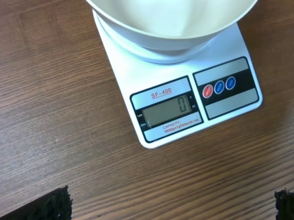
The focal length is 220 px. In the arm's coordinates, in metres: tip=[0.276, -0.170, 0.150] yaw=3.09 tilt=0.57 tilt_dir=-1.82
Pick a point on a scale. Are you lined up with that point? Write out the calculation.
Scale: pixel (196, 102)
Where the gripper would land: (160, 167)
Error right in the picture ≈ 0.037 m
Error up in the picture ≈ 0.072 m
Picture right, in the arm's axes = (cos(yaw), sin(yaw)) = (cos(3.09), sin(3.09)) = (-0.999, 0.052)
Picture up, in the arm's axes = (-sin(yaw), cos(yaw)) = (-0.052, -0.999)
Move = error right × picture right + error up × picture up = 0.037 × (-0.999, 0.052) + 0.072 × (-0.052, -0.999) = (-0.041, -0.070) m
New position = tip + move = (0.276, -0.170) + (-0.041, -0.070) = (0.235, -0.240) m
Distance to move = √((-0.041)² + (-0.070)²) = 0.081 m
Lined up (within 0.02 m)? 0.081 ≥ 0.02, so no
